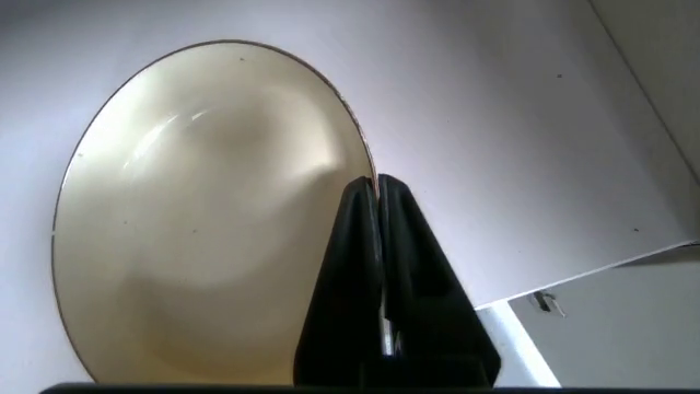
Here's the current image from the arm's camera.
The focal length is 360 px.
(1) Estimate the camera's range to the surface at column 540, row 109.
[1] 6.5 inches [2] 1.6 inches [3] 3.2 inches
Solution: 1
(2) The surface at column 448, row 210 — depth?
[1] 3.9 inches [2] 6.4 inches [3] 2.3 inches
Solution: 2
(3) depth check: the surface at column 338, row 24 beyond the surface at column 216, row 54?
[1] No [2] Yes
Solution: 2
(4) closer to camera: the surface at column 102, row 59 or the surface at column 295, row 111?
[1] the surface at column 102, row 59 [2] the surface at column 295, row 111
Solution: 2
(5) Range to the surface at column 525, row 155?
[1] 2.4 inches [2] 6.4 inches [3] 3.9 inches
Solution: 2
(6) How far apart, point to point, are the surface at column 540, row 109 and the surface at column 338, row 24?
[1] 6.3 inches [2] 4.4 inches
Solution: 2
